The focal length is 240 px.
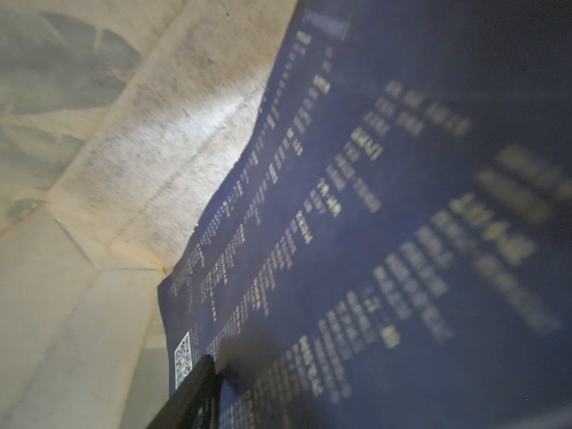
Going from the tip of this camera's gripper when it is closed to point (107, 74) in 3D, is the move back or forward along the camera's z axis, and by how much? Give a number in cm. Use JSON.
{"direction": "forward", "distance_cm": 4.7}

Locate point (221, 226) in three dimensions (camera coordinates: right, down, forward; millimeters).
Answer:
(-38, 7, 139)

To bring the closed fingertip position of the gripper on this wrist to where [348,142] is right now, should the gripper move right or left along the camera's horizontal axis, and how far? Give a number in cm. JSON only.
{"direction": "right", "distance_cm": 2.0}

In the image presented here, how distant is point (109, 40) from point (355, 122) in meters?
0.146

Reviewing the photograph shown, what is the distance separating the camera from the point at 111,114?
149 mm

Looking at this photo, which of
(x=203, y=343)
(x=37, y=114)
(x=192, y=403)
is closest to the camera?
(x=192, y=403)

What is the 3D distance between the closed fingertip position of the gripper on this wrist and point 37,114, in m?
0.186

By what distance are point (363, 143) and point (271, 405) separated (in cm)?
7.7

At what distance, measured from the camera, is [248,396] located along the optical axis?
0.085 m

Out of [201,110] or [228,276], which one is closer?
[228,276]

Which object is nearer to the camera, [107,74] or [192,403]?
[192,403]

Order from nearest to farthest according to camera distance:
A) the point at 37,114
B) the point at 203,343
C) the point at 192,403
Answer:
the point at 192,403 → the point at 203,343 → the point at 37,114

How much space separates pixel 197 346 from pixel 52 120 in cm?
15.2

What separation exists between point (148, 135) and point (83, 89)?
39 mm

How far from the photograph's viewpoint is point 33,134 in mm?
142

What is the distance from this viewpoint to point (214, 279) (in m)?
0.130

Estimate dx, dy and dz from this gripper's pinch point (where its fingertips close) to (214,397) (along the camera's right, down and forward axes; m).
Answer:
(-0.028, 0.017, 0.003)

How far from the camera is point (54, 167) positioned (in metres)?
0.154

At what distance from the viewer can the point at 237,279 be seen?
111mm

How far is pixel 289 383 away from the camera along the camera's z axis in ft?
0.232

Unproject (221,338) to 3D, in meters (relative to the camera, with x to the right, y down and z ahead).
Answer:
(-0.030, 0.054, 0.109)

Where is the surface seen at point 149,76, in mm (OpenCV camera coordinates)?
(-82, -77, 145)

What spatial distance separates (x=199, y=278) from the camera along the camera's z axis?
0.476 ft

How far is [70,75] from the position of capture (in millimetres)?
135

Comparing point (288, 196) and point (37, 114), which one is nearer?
point (288, 196)
